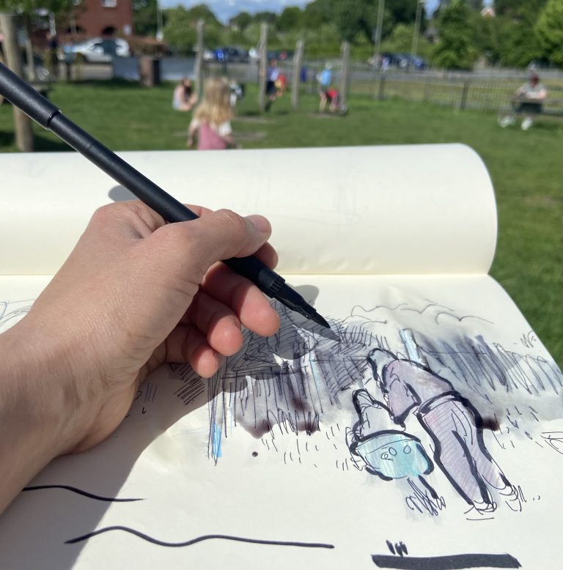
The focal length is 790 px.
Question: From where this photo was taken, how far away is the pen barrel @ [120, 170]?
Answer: It's about 35.0 cm away.

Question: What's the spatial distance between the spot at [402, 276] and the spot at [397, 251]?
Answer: Looks like 1.9 cm.

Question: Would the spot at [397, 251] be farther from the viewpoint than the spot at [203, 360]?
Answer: Yes

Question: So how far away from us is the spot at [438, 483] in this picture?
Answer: Its depth is about 31.8 cm.

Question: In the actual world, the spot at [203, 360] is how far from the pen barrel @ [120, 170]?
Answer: Approximately 9.2 cm.

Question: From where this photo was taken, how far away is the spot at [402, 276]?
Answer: It's about 45.1 cm away.

